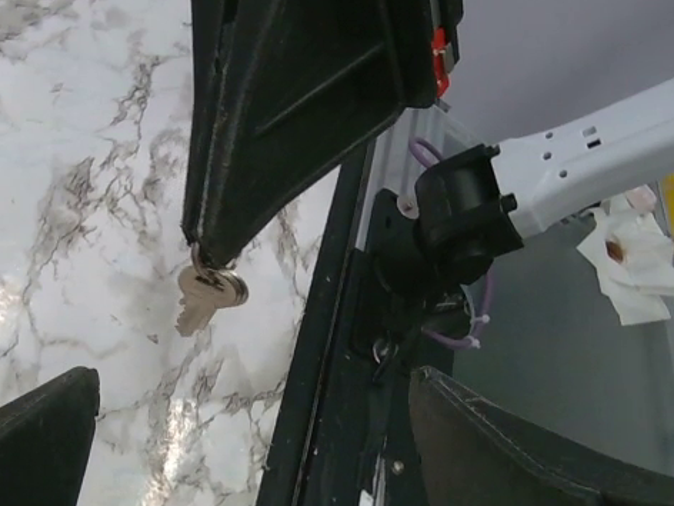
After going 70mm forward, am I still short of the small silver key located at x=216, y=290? No
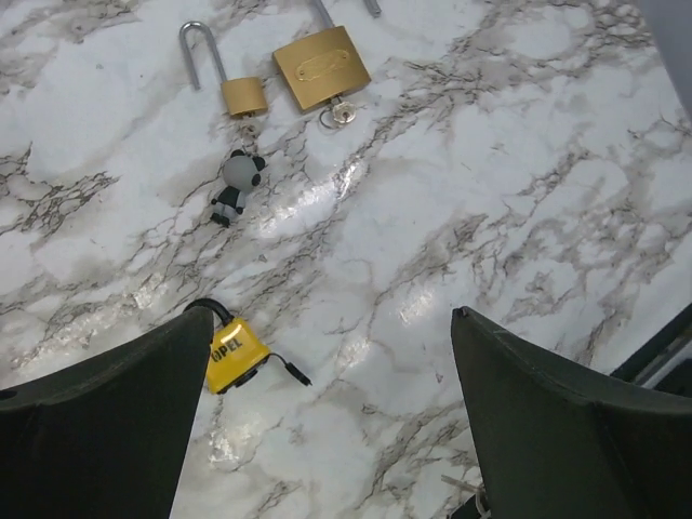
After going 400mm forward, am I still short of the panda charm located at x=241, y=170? No
